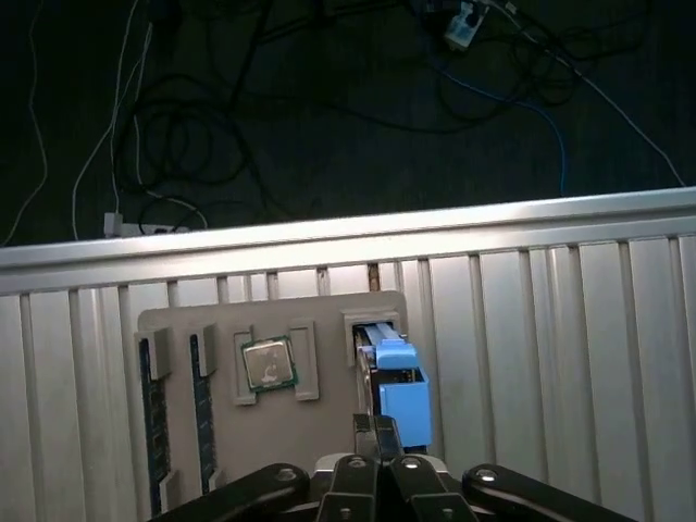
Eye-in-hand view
Where in the image can you see the small square silver processor chip? <266, 363>
Say whether the point at <311, 286> sits closer to the lens than the point at <111, 69> does. Write 1 for yes and 0 for no. 1
Less than 500 millimeters from the camera: is that where the flat grey plastic holder tray seen at <317, 424> is? Write 1 for yes and 0 for no. 1
